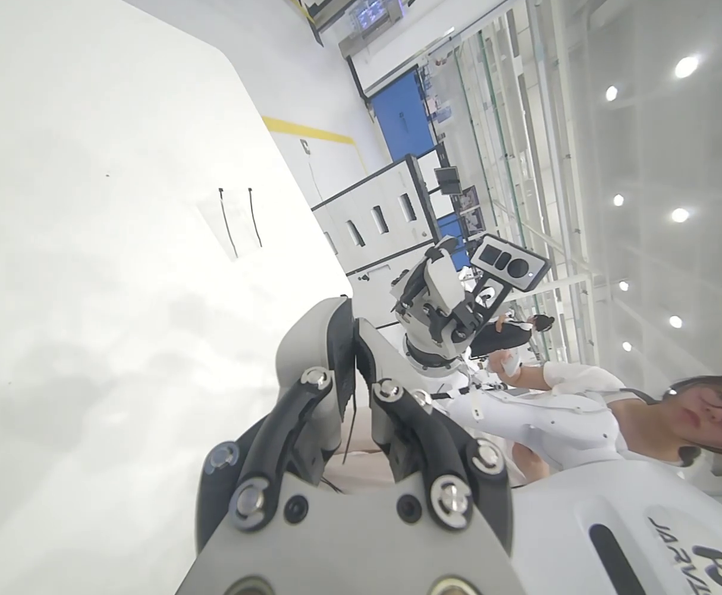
The point at <261, 268> and the point at <348, 276>: which one is nearer to the camera?
point at <261, 268>

distance from camera to the point at <528, 61>? Measure in inches. No need to be exact.
151

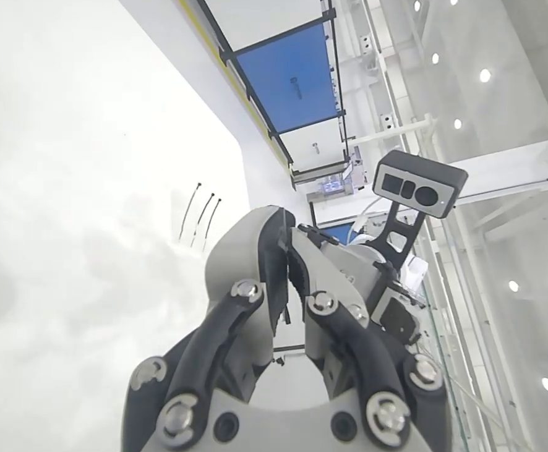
The point at <376, 80> and the point at <258, 195>: which one is nearer to the camera?
point at <258, 195>

distance from camera to the point at <448, 138>? Measure in inches. No need to be exact.
176

